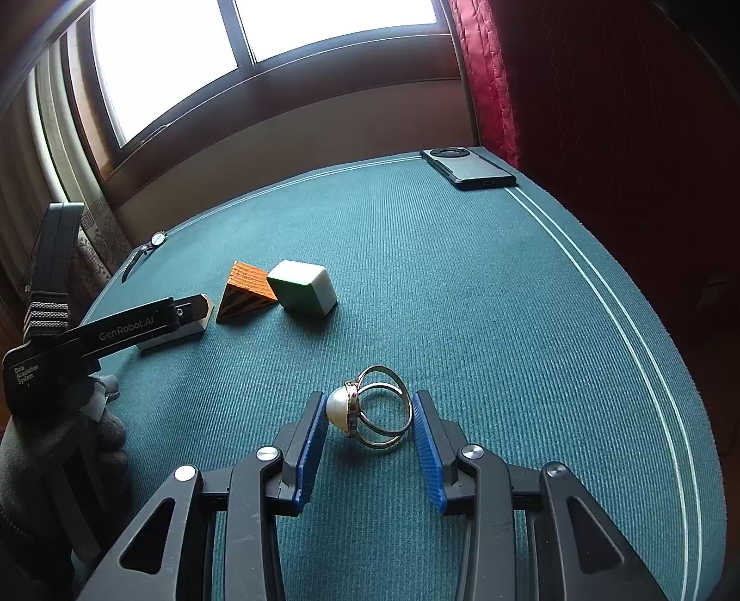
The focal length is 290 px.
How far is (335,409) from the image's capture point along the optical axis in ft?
0.369

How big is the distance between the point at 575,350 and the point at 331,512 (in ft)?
0.488

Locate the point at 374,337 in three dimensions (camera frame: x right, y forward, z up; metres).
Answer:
(0.001, 0.164, -0.007)

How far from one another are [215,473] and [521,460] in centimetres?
11.8

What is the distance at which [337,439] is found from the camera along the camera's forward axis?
12.7 cm

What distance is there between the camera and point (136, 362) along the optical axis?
20.0 centimetres

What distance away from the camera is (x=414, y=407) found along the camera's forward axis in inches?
4.64

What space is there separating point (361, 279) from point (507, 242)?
11.9 centimetres

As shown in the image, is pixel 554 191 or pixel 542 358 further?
pixel 554 191

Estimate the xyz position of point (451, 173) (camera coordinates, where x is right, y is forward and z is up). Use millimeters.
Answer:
(93, 291, 178)

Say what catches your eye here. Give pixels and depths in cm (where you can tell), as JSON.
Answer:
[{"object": "orange block", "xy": [244, 291], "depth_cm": 18.9}, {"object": "pearl ring", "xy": [370, 408]}]

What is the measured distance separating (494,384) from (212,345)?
0.190 metres

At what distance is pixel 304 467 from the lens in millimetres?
74

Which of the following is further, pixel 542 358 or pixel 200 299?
pixel 200 299

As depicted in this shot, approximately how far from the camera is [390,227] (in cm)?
24.4

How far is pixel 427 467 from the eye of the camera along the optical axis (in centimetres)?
8.3

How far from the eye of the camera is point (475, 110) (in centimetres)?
38.3
